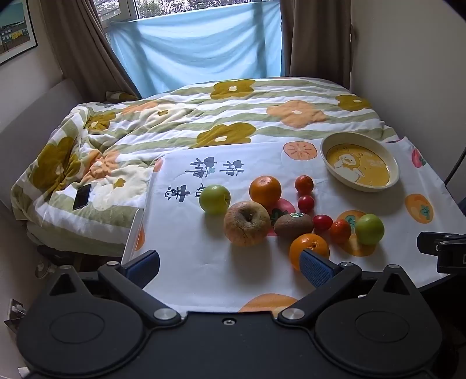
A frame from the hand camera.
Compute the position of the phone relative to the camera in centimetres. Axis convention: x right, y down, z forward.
(-61.4, -2.7, 76.1)
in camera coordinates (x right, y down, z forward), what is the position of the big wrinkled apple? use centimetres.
(2.6, 3.0, 31.3)
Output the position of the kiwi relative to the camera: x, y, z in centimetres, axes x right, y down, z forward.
(10.0, 3.3, 32.7)
